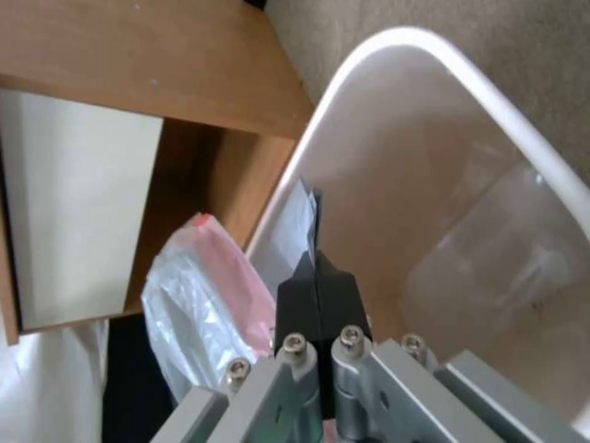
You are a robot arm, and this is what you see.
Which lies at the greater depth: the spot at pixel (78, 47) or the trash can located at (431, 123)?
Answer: the spot at pixel (78, 47)
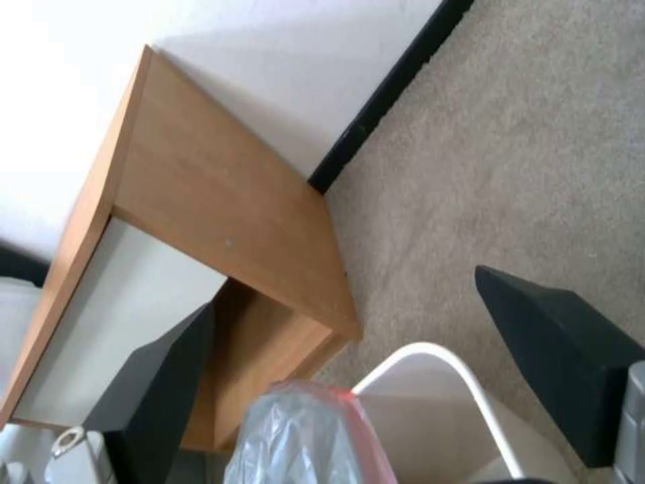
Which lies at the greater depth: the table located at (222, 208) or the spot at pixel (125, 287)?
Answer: the table located at (222, 208)
